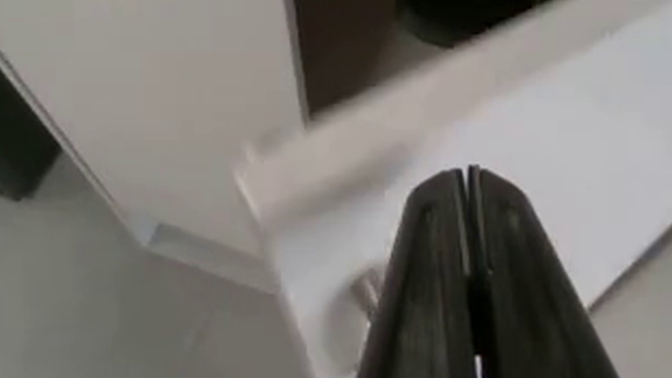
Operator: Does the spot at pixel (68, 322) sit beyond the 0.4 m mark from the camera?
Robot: yes
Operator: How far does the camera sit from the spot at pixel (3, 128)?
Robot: 0.991 m
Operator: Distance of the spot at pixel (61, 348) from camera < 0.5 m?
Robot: no
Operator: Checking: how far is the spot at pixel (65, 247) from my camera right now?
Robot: 1.055 m
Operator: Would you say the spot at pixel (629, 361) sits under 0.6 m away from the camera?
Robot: no
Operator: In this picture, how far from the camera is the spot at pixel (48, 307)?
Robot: 1.019 m
